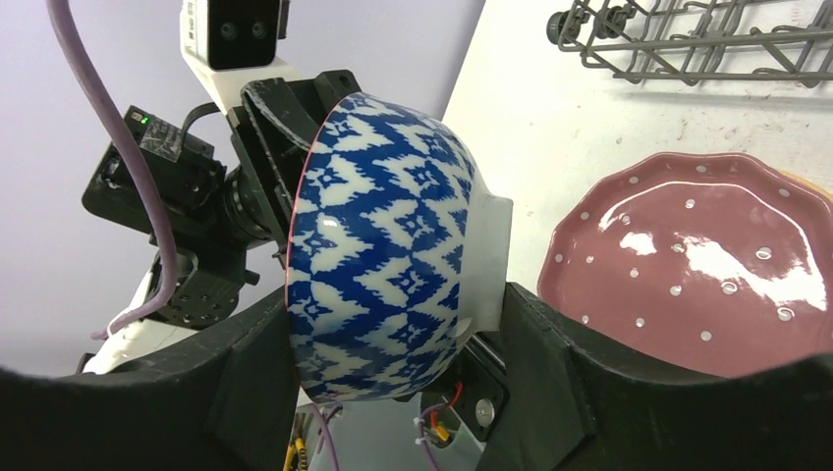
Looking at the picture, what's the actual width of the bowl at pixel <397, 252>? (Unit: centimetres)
around 6.5 cm

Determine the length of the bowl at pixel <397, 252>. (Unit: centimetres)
around 9.2 cm

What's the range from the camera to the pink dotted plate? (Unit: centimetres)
around 29.3 cm

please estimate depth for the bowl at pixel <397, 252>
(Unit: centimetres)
around 11.3 cm

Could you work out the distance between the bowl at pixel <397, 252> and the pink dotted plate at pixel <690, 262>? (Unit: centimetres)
around 26.7 cm

